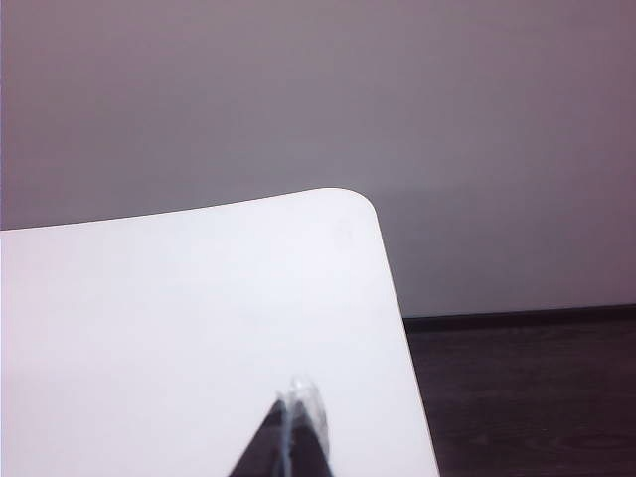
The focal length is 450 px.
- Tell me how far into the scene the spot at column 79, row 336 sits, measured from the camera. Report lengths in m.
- about 0.350 m
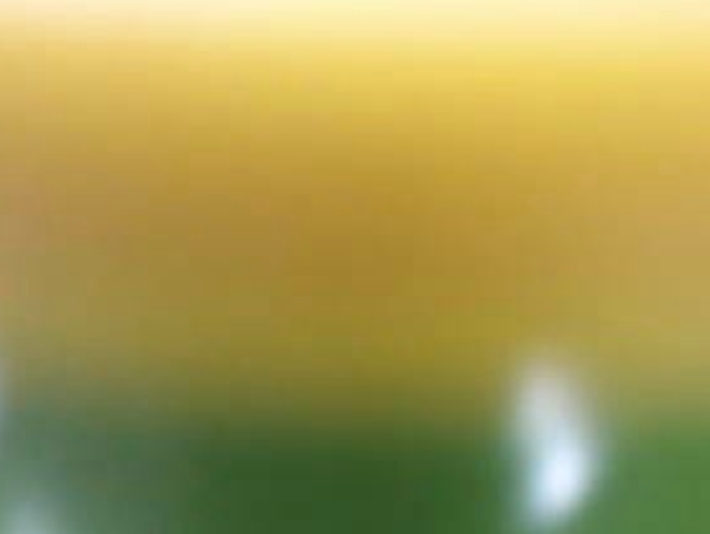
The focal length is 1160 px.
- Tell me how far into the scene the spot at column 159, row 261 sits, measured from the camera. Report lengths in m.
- about 0.080 m
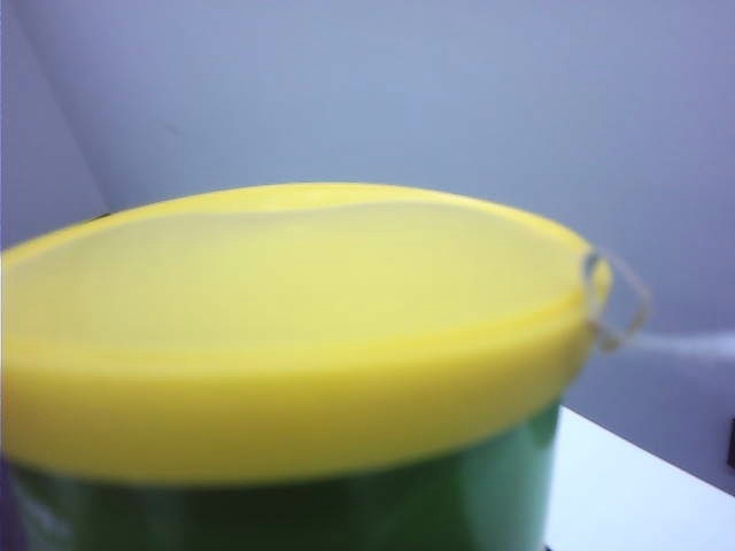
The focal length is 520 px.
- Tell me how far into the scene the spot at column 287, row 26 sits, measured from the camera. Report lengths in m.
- about 0.793 m
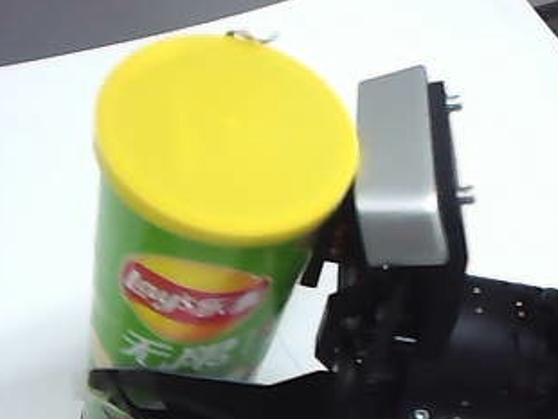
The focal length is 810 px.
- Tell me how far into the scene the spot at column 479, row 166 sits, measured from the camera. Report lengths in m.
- about 0.555 m
